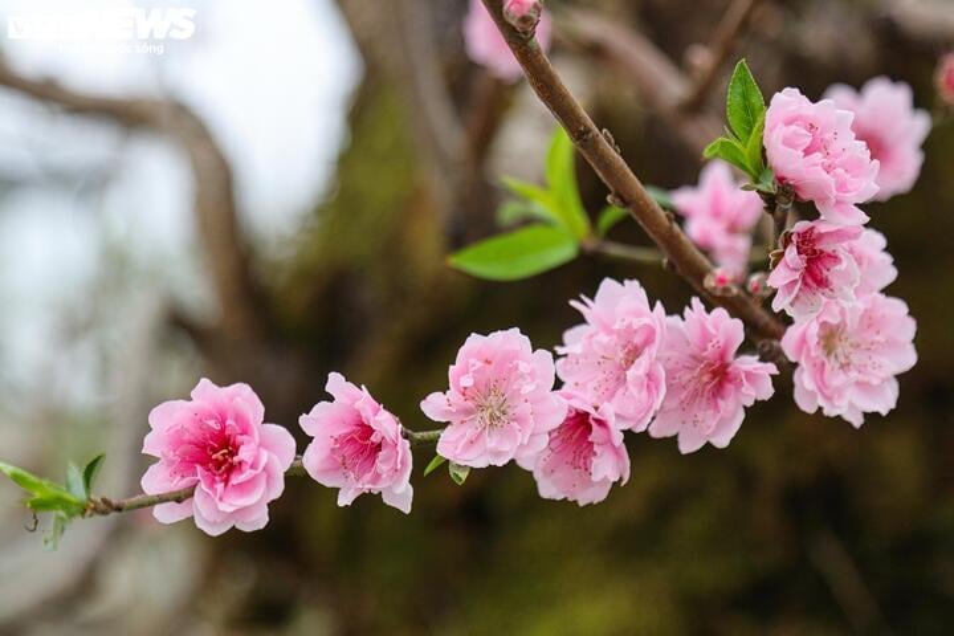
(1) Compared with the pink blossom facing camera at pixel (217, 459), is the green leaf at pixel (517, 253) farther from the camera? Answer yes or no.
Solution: yes
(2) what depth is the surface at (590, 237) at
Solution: Close to 18.9 inches.
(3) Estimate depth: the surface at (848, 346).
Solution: 13.9 inches or so.
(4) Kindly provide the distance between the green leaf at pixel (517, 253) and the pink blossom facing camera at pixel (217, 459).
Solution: 6.2 inches
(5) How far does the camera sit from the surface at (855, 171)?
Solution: 12.8 inches or so.
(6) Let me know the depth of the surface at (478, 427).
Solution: It's about 12.9 inches away.
